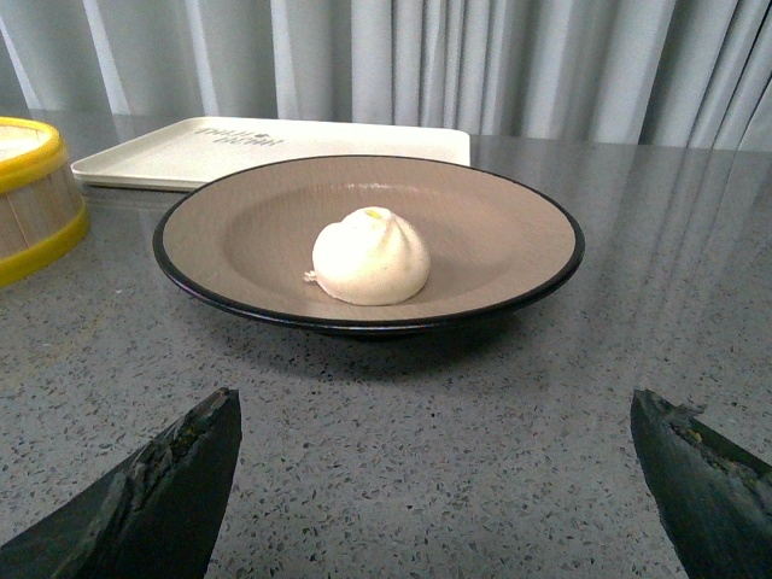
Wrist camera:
Along the camera's viewing axis, the plate @ column 234, row 244 is 26 cm out.
The left/right displacement of the plate @ column 234, row 244 relative to the tool tip is 9 cm left.
